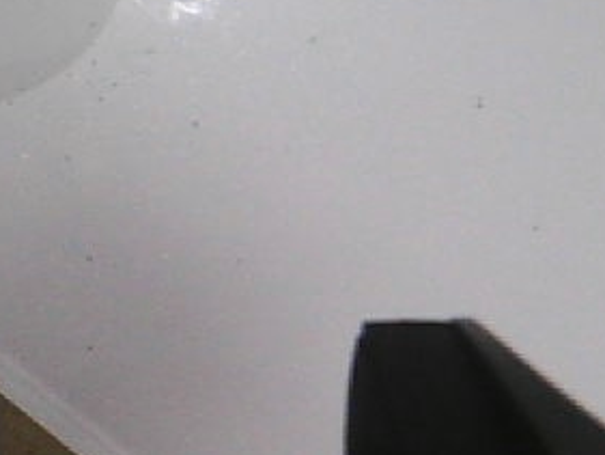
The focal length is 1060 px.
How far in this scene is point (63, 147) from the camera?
35.7 cm

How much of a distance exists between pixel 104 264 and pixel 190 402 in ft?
0.171

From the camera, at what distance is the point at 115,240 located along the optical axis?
1.156 ft

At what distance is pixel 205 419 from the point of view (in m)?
0.343

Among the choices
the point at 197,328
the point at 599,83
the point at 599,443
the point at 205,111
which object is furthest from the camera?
the point at 599,83

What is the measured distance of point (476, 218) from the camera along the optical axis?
0.385 m

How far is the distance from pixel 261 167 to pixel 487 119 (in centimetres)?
8.6

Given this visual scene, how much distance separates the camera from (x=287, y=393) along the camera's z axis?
1.154ft

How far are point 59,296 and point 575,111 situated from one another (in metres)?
0.200

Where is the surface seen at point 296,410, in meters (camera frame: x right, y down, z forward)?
(-0.003, 0.058, 0.351)

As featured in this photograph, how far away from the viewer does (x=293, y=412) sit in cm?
35.0

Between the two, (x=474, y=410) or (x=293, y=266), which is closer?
(x=474, y=410)

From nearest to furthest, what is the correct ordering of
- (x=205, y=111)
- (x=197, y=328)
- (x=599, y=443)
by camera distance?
(x=599, y=443), (x=197, y=328), (x=205, y=111)

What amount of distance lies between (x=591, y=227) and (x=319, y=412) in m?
0.119

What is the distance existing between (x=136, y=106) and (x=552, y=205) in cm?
15.0

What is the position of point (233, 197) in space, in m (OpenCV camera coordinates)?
(-0.023, -0.010, 0.366)

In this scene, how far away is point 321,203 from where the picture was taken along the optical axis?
14.69 inches

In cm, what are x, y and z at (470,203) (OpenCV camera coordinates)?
(5.8, -0.9, 38.6)

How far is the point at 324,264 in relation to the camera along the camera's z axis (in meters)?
0.367

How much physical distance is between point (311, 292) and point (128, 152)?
0.078 meters

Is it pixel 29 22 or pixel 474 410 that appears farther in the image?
pixel 29 22

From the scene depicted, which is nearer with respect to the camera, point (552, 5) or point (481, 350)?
point (481, 350)

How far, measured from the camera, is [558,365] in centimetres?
37.5
